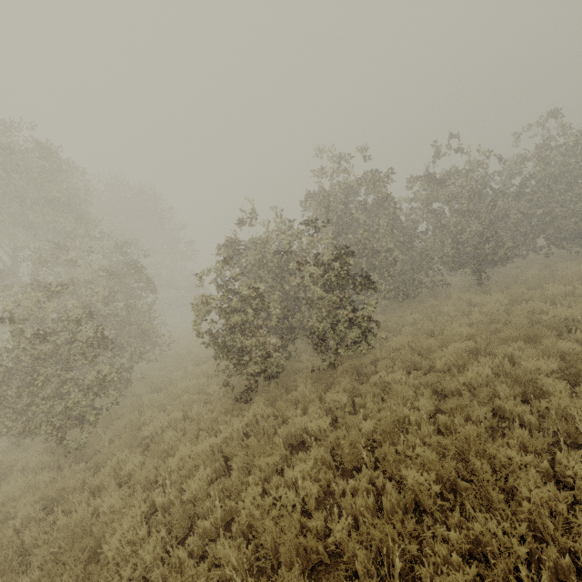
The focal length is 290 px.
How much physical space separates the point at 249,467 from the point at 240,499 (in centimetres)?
57

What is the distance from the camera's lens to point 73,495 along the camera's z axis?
6.00 metres

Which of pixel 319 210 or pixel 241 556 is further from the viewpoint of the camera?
pixel 319 210

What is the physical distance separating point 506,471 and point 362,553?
2.23 meters

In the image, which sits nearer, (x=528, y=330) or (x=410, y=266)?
(x=528, y=330)

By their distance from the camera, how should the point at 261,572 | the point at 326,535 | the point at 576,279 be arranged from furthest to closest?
the point at 576,279, the point at 326,535, the point at 261,572

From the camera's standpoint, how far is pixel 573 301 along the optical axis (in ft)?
30.1

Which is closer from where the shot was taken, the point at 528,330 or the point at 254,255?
the point at 528,330

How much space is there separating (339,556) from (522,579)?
192cm

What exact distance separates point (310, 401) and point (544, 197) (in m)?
16.1

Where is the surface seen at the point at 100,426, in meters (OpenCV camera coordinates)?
(-5.82, 4.12, 8.88)

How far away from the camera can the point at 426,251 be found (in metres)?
13.2

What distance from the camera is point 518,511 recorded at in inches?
126

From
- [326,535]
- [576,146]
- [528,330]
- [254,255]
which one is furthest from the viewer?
[576,146]

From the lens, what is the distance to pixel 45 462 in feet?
23.9

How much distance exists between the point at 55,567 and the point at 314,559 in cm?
333

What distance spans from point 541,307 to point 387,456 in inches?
321

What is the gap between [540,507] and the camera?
3.00m

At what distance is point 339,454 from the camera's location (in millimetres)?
5012

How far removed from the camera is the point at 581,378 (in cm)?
536

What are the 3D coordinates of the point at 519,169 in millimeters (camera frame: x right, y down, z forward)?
(12065, -6404, 15352)

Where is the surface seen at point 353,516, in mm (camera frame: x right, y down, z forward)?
(793, 2876, 3703)

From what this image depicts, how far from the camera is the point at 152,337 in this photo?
13.8 m
